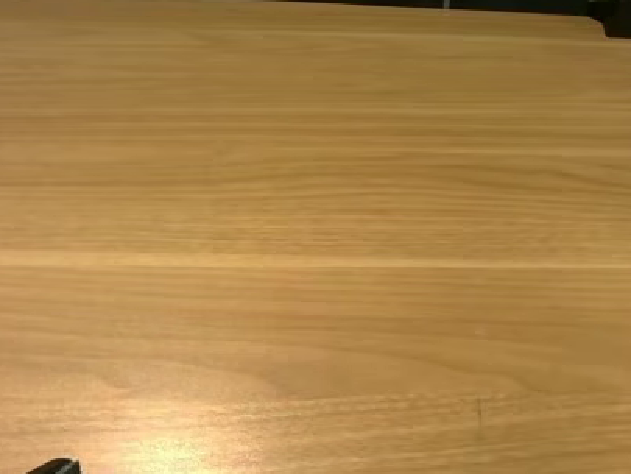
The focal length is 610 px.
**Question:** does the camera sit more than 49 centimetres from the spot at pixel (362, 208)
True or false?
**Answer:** False

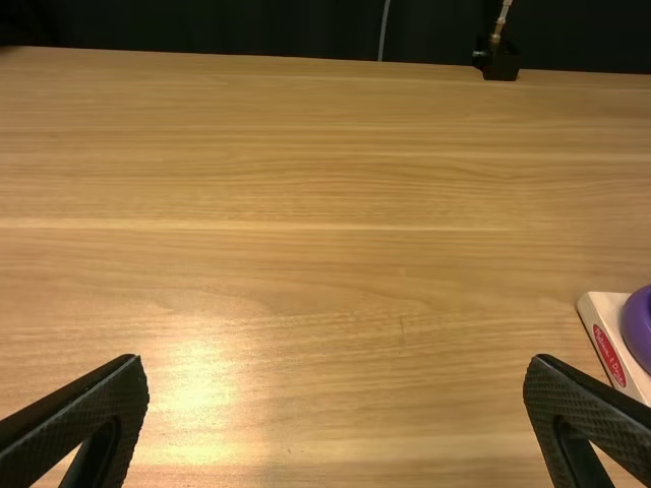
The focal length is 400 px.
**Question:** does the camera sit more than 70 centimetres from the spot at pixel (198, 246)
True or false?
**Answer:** False

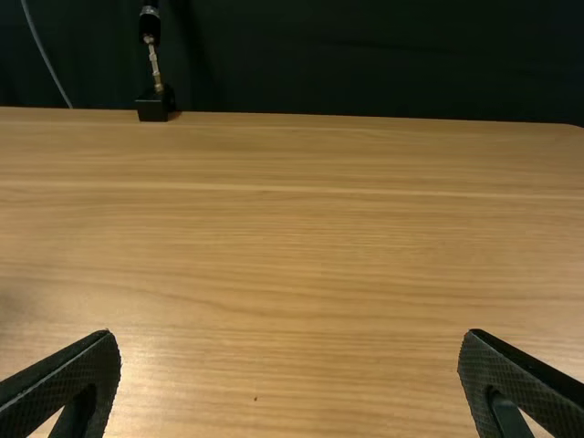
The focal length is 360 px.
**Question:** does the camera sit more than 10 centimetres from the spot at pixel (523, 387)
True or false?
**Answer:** False

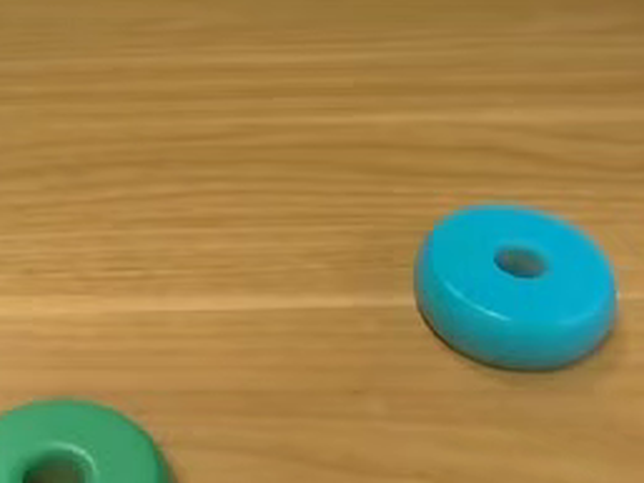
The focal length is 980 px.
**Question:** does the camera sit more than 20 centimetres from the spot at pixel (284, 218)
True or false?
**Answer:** True

